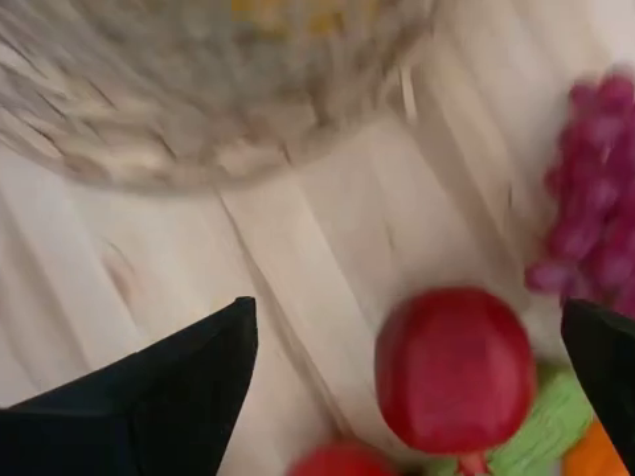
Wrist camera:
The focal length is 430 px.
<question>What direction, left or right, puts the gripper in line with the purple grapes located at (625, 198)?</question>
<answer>right</answer>
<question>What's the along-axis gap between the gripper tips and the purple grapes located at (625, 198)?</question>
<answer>approximately 9.0 centimetres</answer>
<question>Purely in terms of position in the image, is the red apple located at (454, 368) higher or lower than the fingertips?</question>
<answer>lower</answer>
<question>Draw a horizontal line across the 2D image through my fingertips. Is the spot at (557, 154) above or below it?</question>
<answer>above</answer>
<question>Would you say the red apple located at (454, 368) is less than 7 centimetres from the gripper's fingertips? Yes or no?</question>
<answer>no</answer>
